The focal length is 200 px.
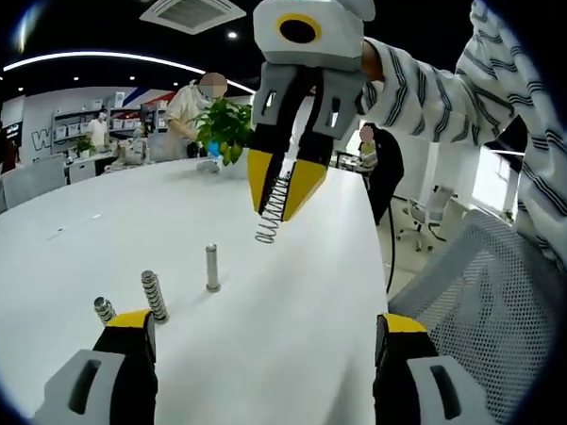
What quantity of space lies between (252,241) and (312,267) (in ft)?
0.364

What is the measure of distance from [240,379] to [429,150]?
5.058 meters

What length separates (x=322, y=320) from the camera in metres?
0.188

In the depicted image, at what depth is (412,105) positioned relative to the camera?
0.164m

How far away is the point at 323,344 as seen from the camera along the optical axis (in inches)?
6.25

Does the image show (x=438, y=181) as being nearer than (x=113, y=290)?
No

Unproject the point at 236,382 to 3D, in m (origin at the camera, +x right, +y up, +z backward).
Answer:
(-0.035, -0.132, -0.111)

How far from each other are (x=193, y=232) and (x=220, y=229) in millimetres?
50

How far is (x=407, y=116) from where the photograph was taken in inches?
7.02

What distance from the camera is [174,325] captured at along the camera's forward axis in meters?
0.148

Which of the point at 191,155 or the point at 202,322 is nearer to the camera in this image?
the point at 202,322

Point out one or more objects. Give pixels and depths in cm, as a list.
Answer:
- plant (225, 131): 65.7 cm

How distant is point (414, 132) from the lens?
0.198 meters

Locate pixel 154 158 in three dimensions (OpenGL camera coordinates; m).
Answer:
(-1.518, 0.667, -1.955)

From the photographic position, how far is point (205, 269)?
0.240 metres

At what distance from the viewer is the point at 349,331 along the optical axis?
176 mm

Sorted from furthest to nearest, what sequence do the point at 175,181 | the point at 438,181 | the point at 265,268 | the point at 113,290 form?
the point at 438,181 > the point at 175,181 > the point at 265,268 > the point at 113,290

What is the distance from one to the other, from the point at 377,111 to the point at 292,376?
0.270m
